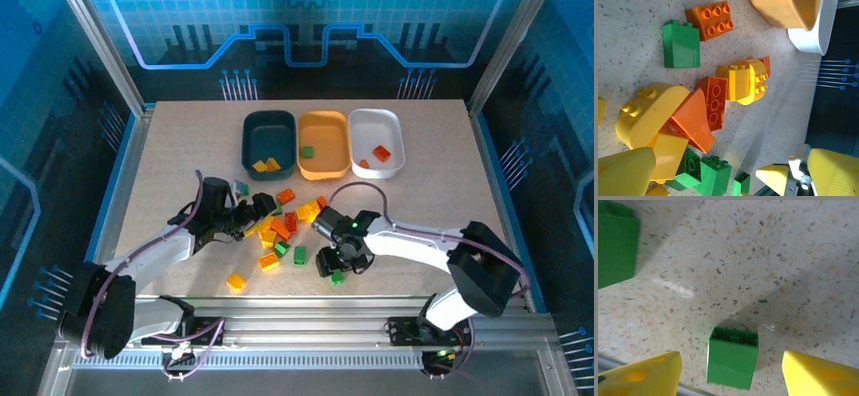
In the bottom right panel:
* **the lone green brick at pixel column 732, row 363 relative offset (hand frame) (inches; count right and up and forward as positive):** (+0.0, -0.4, +0.3)
